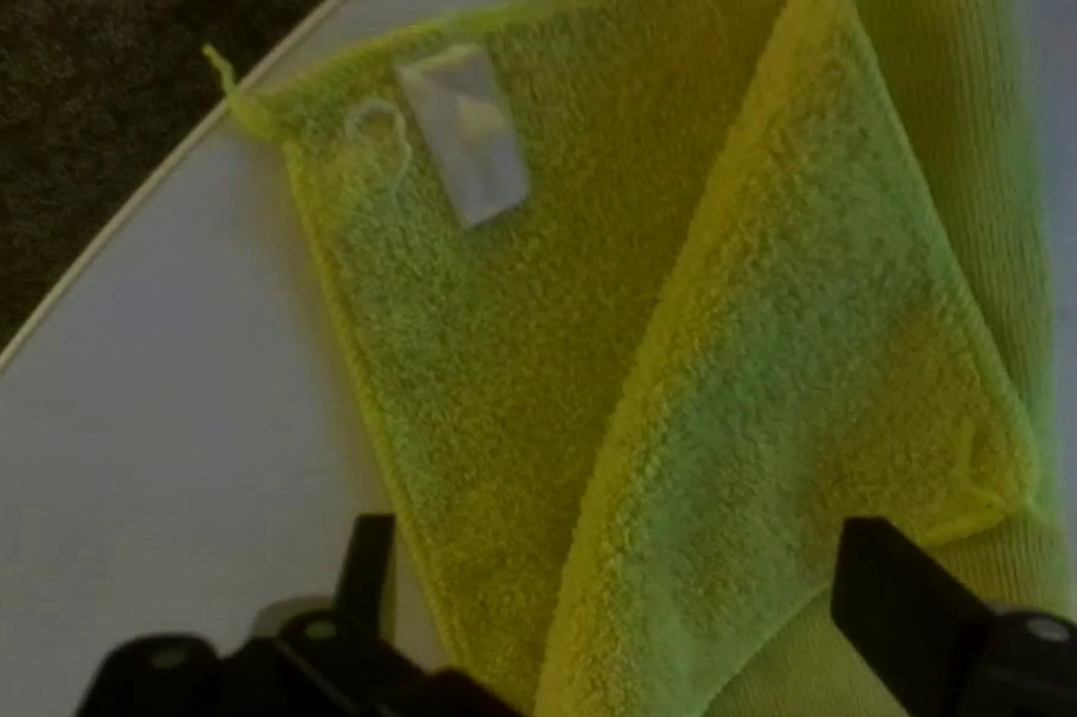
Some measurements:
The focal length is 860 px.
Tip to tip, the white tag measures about 3.8cm.
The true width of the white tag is 2.0cm.
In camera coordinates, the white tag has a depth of 19.8cm.
